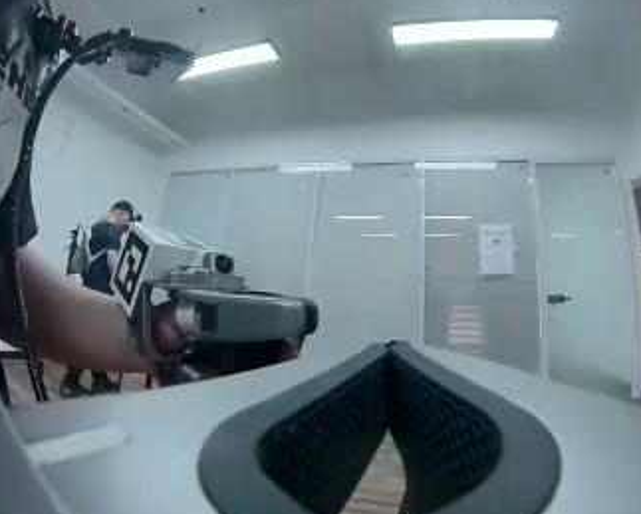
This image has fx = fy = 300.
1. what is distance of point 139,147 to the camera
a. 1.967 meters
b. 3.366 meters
b.
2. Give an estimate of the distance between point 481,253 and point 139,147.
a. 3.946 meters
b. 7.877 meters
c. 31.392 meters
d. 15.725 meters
a.
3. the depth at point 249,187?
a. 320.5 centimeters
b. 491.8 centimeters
a.
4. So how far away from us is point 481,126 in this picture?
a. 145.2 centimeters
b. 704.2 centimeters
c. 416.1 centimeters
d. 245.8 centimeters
d.
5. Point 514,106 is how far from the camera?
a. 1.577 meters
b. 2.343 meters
b.
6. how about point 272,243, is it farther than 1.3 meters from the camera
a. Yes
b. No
a.
